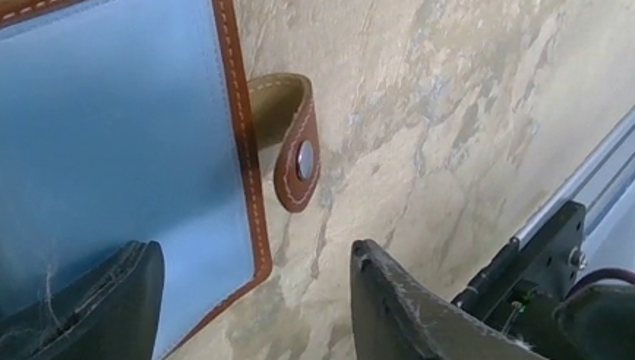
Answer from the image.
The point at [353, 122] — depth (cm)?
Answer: About 20.9cm.
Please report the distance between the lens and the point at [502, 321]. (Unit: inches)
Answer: About 13.0in.
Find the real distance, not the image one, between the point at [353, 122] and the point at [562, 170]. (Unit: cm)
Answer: About 22.2cm.
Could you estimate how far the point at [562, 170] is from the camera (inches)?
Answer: About 15.2in.
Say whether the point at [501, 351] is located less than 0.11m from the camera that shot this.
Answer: Yep.
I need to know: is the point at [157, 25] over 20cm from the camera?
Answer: Nope.
